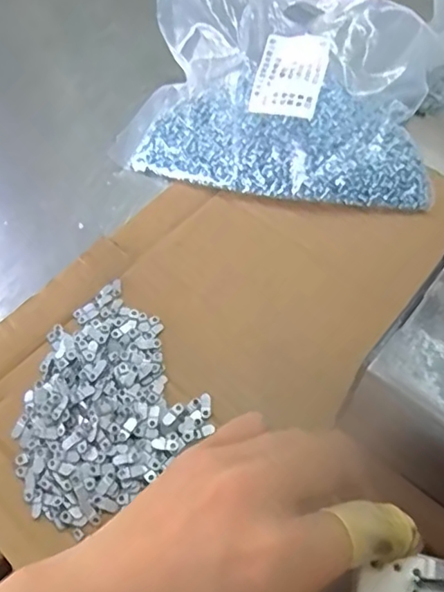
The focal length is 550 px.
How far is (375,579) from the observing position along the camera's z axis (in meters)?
0.211

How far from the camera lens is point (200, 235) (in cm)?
33.4

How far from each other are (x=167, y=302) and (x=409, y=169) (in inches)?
6.45

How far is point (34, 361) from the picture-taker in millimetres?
293

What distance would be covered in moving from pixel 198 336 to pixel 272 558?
0.460 feet

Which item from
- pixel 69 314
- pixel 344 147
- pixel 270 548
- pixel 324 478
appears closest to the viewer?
pixel 270 548

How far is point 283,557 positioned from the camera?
6.85 inches

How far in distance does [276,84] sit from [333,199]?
76 millimetres

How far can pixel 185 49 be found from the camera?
0.376 m

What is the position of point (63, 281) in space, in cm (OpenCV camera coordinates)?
(-9.3, -0.9, 31.7)

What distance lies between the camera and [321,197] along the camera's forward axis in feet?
1.090

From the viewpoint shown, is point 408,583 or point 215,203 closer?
point 408,583

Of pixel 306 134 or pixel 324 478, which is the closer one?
pixel 324 478

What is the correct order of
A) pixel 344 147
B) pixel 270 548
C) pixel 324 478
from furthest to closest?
pixel 344 147 → pixel 324 478 → pixel 270 548

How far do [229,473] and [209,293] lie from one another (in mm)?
136

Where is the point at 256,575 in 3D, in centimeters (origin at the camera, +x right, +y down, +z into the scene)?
(1.1, 8.8, 17.3)

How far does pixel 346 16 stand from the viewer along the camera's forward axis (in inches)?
12.67

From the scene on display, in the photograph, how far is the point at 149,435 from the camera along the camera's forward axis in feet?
0.875

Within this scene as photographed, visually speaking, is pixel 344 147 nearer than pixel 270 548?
No

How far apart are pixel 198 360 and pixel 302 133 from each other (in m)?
0.161

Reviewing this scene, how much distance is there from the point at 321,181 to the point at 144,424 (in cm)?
17.5

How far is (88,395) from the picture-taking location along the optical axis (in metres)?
0.274

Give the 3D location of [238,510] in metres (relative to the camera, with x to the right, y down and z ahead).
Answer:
(0.006, 0.071, 0.182)
